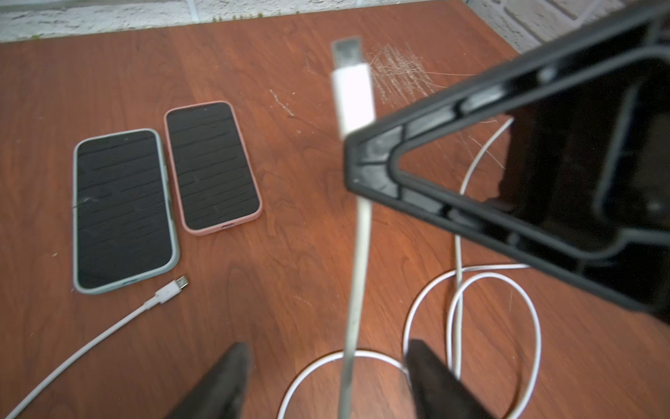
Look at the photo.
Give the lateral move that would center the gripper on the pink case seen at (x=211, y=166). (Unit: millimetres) 124 millimetres to the left.
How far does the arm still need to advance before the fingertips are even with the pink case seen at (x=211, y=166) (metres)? Approx. 0.174 metres.
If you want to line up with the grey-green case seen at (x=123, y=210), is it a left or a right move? Left.
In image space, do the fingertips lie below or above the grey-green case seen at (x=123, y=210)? Below.
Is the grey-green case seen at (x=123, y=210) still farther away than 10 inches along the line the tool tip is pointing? No.
